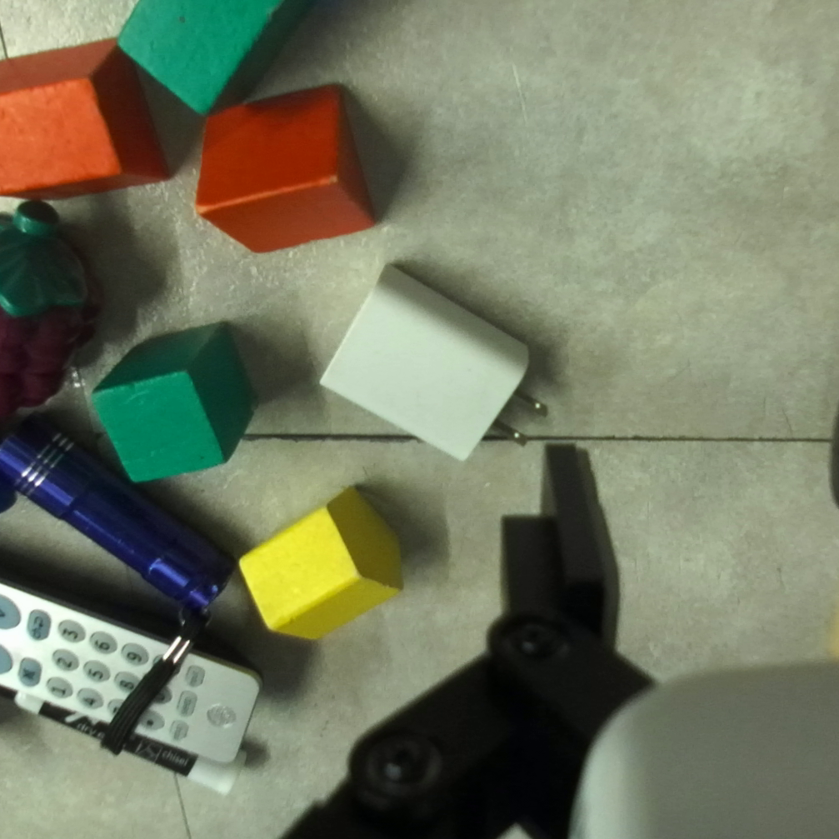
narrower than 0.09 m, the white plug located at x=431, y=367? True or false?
true
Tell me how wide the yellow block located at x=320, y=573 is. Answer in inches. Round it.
About 2 in across.
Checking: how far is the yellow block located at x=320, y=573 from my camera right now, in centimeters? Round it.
It's roughly 29 cm from the lens.
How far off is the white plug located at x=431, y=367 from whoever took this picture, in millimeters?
Maybe 268 mm.
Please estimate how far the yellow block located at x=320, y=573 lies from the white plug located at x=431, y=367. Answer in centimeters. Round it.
Best guess: 8 cm.
